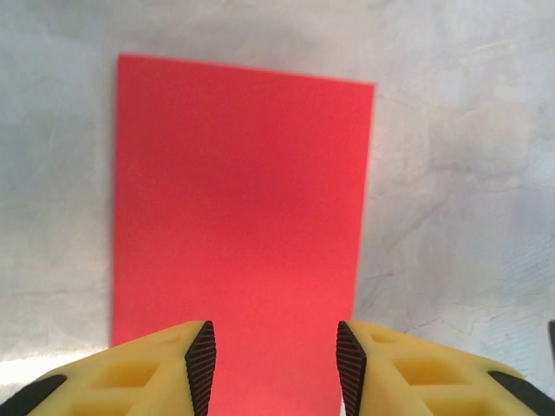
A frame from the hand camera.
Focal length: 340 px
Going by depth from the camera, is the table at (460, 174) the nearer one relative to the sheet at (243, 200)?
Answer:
Nope.
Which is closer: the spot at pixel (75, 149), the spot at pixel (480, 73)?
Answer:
spot at pixel (75, 149)
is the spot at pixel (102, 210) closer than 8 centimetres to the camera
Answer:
Nope.
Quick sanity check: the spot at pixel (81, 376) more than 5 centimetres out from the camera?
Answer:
Yep.
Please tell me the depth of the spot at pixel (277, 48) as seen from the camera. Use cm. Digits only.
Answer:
15.9
